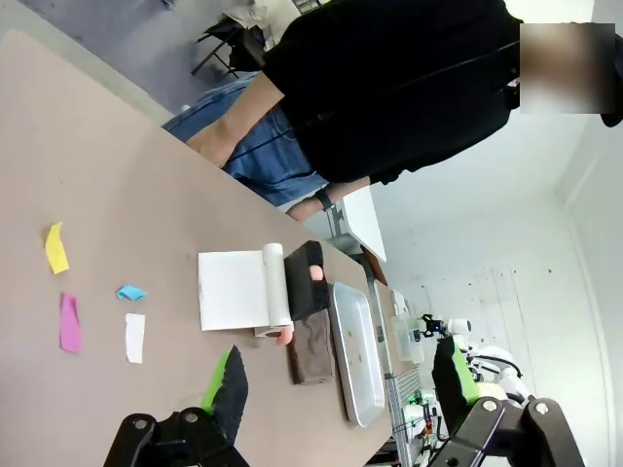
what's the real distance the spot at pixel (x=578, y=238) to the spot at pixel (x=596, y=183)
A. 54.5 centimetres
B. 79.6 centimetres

B. 79.6 centimetres

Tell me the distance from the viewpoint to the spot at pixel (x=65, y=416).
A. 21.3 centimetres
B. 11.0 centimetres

A. 21.3 centimetres

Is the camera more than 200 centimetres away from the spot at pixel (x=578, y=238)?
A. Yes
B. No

A. Yes

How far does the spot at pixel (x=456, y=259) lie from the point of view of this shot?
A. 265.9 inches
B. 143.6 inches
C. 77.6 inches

B. 143.6 inches

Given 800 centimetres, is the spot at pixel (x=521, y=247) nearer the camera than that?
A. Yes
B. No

A. Yes

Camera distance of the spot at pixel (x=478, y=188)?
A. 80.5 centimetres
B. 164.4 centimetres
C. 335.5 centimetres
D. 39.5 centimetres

C. 335.5 centimetres

